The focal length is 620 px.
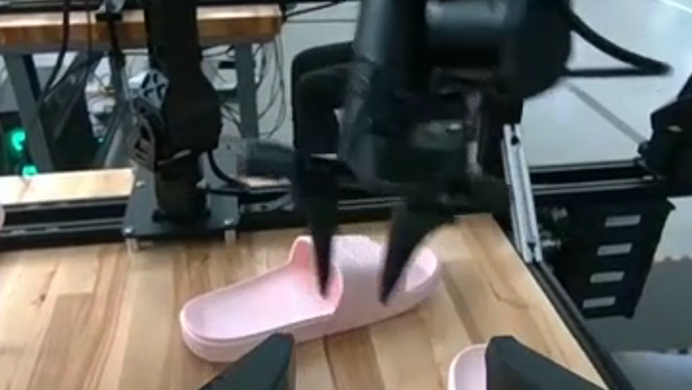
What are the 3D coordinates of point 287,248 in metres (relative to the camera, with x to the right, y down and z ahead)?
(-0.066, 0.061, 0.698)

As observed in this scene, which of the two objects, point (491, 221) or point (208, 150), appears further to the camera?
point (491, 221)

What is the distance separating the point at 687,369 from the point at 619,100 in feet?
10.60

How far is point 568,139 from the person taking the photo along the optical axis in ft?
9.91

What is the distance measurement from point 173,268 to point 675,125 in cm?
61.6

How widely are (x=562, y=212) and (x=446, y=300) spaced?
25.3 cm

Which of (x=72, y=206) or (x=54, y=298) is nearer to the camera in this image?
(x=54, y=298)

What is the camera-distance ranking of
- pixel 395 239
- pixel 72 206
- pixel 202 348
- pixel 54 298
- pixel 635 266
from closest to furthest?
pixel 395 239 < pixel 202 348 < pixel 54 298 < pixel 72 206 < pixel 635 266

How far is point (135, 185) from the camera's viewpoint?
76.8cm

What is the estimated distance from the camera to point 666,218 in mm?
804

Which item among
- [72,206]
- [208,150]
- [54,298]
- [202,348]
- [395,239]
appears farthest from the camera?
[72,206]

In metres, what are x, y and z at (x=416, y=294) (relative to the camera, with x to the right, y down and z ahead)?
(0.067, 0.097, 0.597)

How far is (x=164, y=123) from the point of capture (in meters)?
0.64

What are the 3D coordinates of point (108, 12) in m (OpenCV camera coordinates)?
(-0.601, -0.458, 1.616)

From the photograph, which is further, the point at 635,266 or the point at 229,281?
the point at 635,266

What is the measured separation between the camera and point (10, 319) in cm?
58.7

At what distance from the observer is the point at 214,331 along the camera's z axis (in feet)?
1.74

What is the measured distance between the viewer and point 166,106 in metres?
0.63

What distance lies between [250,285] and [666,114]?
551 mm

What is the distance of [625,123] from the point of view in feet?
10.46

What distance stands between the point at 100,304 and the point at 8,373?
110 mm

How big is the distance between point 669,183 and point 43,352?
74.6 centimetres

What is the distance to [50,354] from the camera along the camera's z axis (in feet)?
1.79
